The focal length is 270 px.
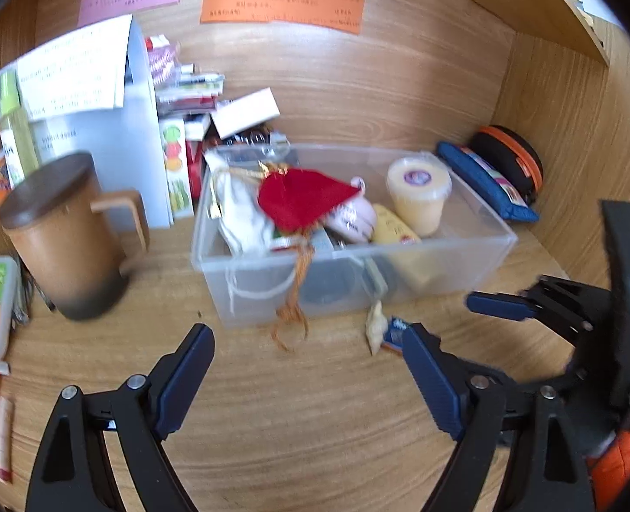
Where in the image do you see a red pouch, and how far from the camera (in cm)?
(300, 198), 20.0 cm

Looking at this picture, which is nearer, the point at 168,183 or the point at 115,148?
the point at 115,148

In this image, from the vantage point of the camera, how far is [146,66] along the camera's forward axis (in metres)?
0.14

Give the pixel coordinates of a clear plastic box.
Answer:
[474,252]

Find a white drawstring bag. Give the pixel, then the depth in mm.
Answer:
(240, 211), 182 mm

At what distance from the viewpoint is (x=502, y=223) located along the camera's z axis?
203mm

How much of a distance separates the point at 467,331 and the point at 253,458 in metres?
0.20

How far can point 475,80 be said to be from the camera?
0.34m

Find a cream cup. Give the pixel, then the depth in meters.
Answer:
(420, 192), 0.235 meters

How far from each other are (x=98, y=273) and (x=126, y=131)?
0.427ft

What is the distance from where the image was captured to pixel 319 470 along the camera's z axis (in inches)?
4.76

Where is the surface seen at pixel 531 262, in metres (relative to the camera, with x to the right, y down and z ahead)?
(0.325, 0.011, 0.301)

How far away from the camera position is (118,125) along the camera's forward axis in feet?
0.56

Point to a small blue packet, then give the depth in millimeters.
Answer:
(396,333), 192 millimeters

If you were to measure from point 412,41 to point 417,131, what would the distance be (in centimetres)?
16.1

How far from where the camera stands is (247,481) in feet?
0.36

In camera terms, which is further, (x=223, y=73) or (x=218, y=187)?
(x=223, y=73)

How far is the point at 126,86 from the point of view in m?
0.14

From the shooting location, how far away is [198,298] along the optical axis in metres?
0.20

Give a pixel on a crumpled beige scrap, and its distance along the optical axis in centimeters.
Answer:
(375, 326), 19.0 centimeters

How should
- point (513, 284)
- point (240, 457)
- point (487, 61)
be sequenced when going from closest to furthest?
point (240, 457)
point (513, 284)
point (487, 61)

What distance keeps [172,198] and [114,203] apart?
11.5 centimetres

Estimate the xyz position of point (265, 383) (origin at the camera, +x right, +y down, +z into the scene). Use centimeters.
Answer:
(-3.2, 8.4, 15.9)
